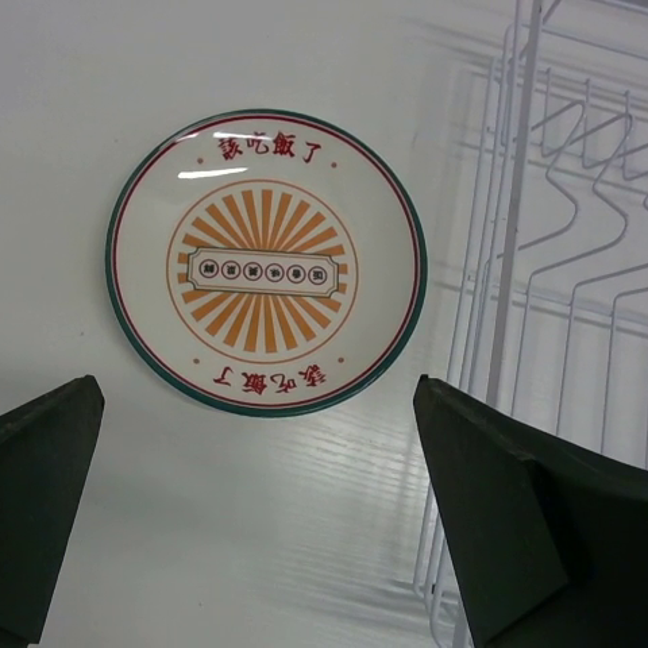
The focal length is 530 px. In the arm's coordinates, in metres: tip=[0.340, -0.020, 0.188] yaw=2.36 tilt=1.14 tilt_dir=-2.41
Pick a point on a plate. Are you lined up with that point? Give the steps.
Plate: pixel (266, 255)
Going straight down, the gripper lands at: (229, 431)
Offset right in the picture: about 0.022 m
Offset up in the picture: about 0.112 m
Picture right, in the arm's axes = (cos(yaw), sin(yaw)) = (cos(2.36), sin(2.36)) = (-0.710, 0.704)
Picture up, in the arm's axes = (-sin(yaw), cos(yaw)) = (-0.704, -0.710)
Move = offset right * picture right + offset up * picture up = 0.022 * (-0.710, 0.704) + 0.112 * (-0.704, -0.710) = (-0.094, -0.064) m
New position = tip + move = (0.340, -0.020) + (-0.094, -0.064) = (0.246, -0.084) m
Length of the move = sqrt((-0.094)^2 + (-0.064)^2) = 0.114 m
Lined up (within 0.02 m)? 0.114 >= 0.02, so no
